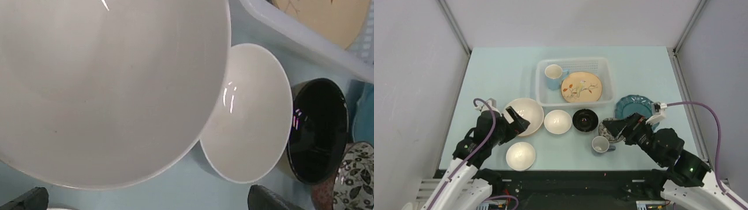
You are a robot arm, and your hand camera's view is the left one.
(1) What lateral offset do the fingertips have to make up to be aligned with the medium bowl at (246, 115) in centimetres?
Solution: 9.8cm right.
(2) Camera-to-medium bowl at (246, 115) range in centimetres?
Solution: About 34.4cm.
